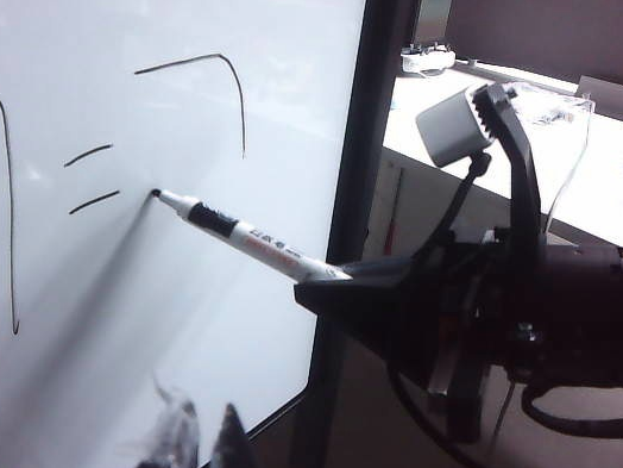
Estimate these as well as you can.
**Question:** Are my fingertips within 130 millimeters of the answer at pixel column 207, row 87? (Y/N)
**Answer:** N

